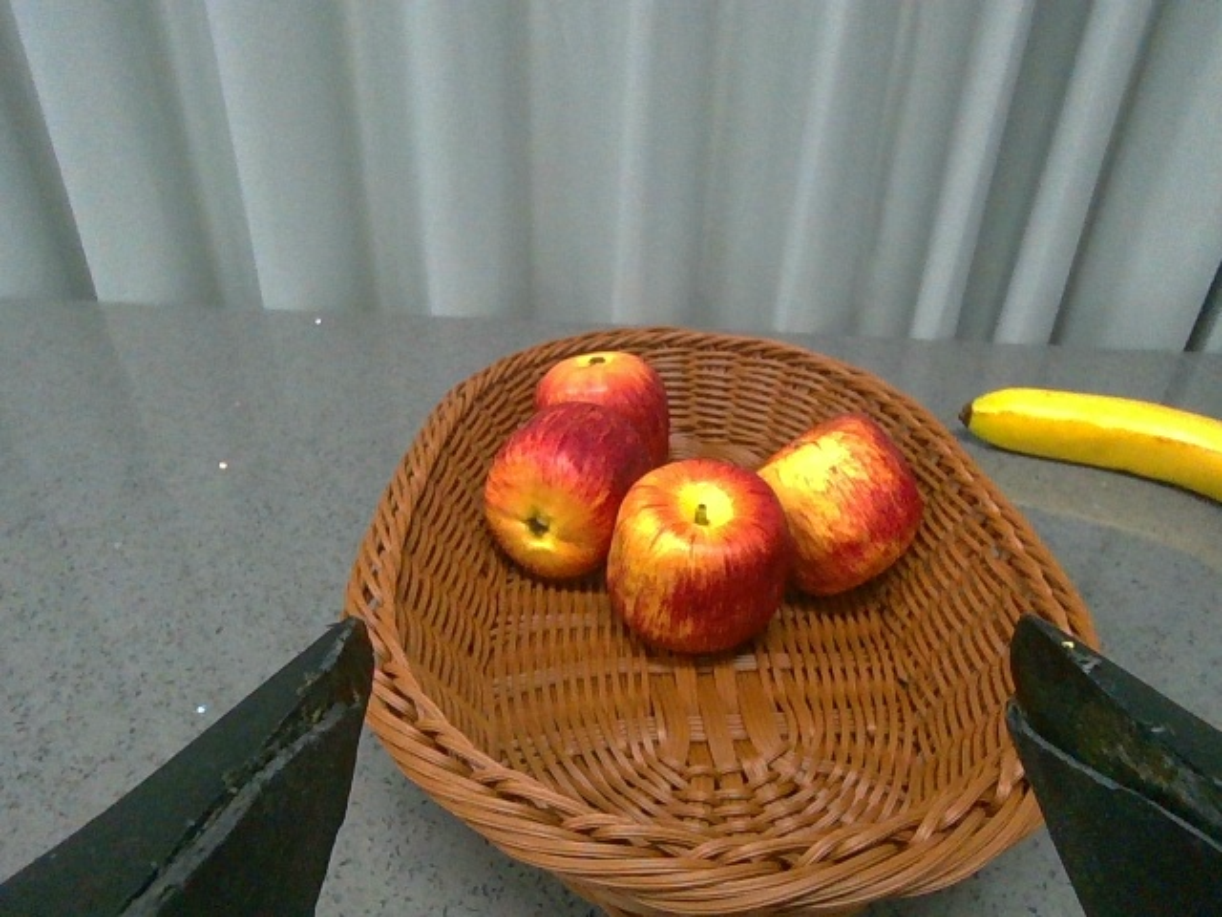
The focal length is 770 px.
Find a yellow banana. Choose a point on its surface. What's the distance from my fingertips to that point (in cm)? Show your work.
Where the fingertips would meet: pixel (677, 630), depth ~ 10.2 cm
Yellow banana: pixel (1165, 444), depth ~ 43.3 cm
Forward = object depth - fingertip depth = 43.3 - 10.2 = 33.1 cm
Right of the fingertips ~ 31.0 cm
Down from the fingertips ~ -3.6 cm
Distance = sqrt(forward**2 + right**2 + down**2) = sqrt(33.1**2 + 31.0**2 + (-3.6)**2) = 45.5 cm
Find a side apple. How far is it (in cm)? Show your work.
Position in the image: (562, 472)
Opposite edges: (521, 567), (599, 405)
Apparent size = sqrt((599 - 521)**2 + (567 - 405)**2) = 180 px
True size ~ 7.5 cm
Distance from the camera = focal length * true size / apparent size = 770 * 7.5 / 180 = 32.1 cm
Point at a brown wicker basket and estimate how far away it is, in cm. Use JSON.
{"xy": [829, 768], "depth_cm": 24.8}
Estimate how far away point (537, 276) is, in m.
0.68
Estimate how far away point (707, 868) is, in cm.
15.9
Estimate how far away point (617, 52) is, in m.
0.57
